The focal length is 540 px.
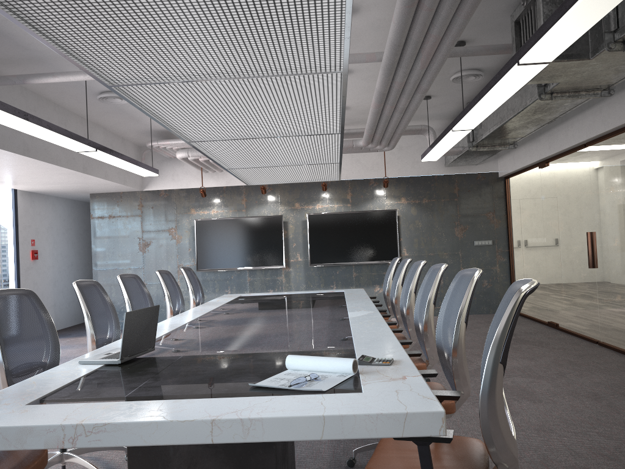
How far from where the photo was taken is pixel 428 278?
4.15 m

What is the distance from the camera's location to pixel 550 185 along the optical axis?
7.74 meters

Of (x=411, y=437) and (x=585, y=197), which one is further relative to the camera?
(x=585, y=197)

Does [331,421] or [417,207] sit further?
[417,207]

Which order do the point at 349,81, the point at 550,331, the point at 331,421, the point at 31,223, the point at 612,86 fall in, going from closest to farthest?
the point at 331,421, the point at 612,86, the point at 349,81, the point at 550,331, the point at 31,223

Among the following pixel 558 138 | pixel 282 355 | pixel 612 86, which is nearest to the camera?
pixel 282 355

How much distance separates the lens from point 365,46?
551 cm

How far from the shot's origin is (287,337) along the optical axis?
358 cm

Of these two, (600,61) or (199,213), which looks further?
(199,213)

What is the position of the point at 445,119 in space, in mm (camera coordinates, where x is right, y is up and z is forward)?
(2219, 1904, 9006)

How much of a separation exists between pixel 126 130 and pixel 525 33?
6.26 metres

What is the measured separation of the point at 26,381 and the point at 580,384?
174 inches

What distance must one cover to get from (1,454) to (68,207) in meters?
9.34

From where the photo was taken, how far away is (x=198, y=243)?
9815mm

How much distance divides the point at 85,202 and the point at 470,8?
33.5 feet

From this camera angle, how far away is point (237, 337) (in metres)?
3.68

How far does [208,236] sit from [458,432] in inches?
269

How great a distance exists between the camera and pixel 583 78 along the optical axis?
184 inches

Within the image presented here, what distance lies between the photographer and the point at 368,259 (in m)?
9.67

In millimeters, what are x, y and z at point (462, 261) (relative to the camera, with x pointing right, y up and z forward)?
(2702, -488, 9722)

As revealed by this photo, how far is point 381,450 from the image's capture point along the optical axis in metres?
2.31

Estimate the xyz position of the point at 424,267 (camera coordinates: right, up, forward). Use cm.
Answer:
(202, -59, 975)

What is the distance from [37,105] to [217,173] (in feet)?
12.4
